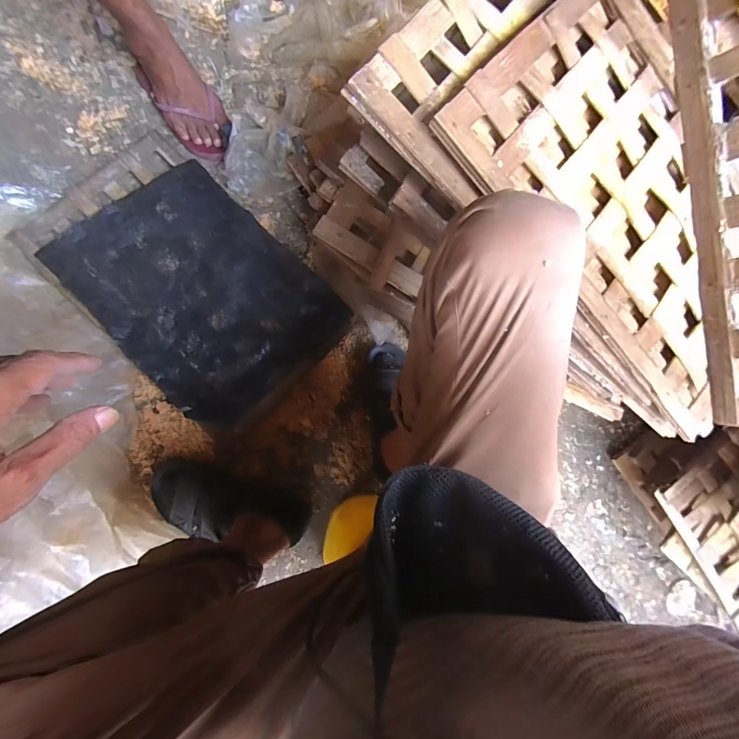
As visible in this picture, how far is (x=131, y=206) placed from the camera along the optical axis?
2.091 feet

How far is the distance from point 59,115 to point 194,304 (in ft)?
1.451

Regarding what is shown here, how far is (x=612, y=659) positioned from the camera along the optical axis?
0.657ft

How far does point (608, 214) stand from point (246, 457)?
2.154 feet

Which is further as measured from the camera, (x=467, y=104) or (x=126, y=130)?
(x=126, y=130)

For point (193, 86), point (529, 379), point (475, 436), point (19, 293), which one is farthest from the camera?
point (193, 86)

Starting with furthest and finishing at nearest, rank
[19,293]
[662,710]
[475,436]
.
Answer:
[19,293] → [475,436] → [662,710]

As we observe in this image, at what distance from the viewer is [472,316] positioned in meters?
0.301

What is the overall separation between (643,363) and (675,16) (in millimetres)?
365

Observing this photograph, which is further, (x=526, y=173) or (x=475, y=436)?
(x=526, y=173)

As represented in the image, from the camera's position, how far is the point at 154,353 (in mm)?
626

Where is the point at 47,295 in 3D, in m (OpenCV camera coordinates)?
(-0.537, -0.124, 0.595)

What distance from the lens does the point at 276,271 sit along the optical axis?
0.673m

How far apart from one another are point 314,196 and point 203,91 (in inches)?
12.06

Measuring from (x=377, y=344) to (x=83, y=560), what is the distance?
56.9 cm

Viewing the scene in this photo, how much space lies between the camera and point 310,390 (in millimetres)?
682

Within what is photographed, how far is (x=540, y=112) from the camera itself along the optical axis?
1.320 feet

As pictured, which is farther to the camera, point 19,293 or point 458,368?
point 19,293

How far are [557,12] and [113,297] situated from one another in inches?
29.34

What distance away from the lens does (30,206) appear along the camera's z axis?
605mm

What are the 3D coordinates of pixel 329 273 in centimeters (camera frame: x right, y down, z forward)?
(-7.7, -18.5, 68.3)

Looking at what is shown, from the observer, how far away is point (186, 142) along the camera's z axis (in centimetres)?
68.8

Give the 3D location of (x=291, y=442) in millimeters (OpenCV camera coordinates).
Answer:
(-148, 138, 672)
